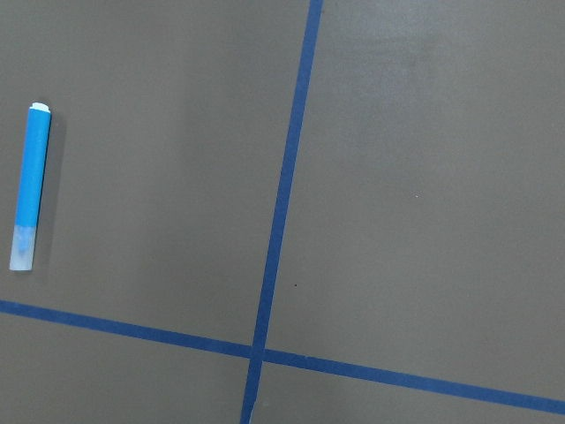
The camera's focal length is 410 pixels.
Check whether the camera can see a blue highlighter.
yes
Say the depth of pixel (505,322). (Unit: cm)
30.5 cm
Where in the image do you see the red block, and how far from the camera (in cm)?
I can't find the red block in this picture.
